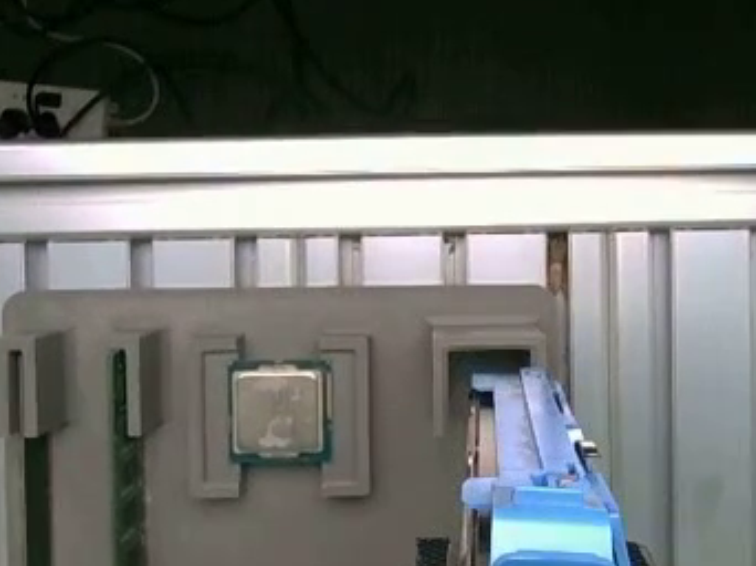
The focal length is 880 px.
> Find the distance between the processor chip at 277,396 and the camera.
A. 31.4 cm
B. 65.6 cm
A.
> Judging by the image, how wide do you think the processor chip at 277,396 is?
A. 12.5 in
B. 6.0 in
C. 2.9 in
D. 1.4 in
D.
